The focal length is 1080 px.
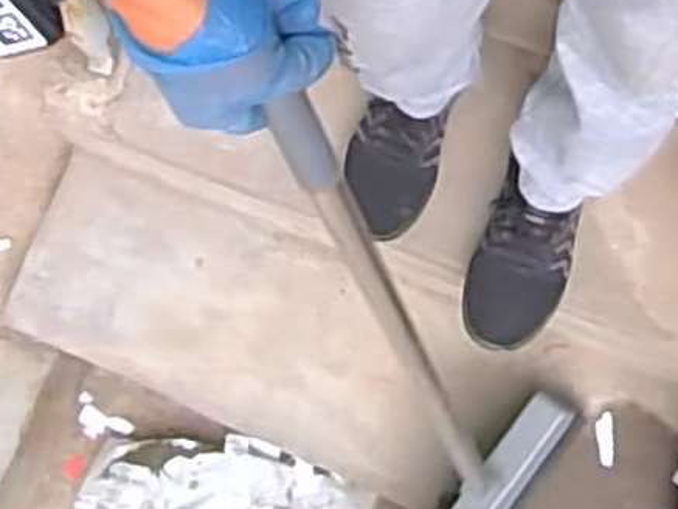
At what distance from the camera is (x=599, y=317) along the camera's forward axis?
1.102m

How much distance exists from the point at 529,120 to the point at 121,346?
2.140 ft

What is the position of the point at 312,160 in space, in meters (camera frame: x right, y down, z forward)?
(-0.014, -0.049, 0.560)

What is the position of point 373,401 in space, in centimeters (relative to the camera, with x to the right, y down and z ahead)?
(4.1, 17.5, 128.6)

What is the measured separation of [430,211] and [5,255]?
605mm

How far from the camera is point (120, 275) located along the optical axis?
1380 mm

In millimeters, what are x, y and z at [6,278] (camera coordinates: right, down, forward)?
(-437, 32, 1426)

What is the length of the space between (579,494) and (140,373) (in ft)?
1.824

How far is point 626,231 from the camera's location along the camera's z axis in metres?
1.131

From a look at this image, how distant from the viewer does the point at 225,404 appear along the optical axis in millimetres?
1309

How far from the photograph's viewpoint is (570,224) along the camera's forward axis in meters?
1.061

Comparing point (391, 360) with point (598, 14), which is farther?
point (391, 360)

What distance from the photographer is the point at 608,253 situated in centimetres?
111.5

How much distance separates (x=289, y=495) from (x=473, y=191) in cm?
51.2

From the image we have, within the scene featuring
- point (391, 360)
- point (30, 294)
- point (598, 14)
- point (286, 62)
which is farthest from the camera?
point (30, 294)

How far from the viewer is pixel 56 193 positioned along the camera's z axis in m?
1.428

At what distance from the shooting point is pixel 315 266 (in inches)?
52.49

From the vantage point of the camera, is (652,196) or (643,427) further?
(643,427)

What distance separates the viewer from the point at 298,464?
4.729ft

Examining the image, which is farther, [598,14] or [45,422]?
[45,422]

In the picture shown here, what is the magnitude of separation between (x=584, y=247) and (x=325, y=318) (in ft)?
1.195

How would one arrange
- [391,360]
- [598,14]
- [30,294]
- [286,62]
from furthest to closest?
[30,294] > [391,360] > [598,14] > [286,62]

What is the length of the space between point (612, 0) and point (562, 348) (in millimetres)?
669
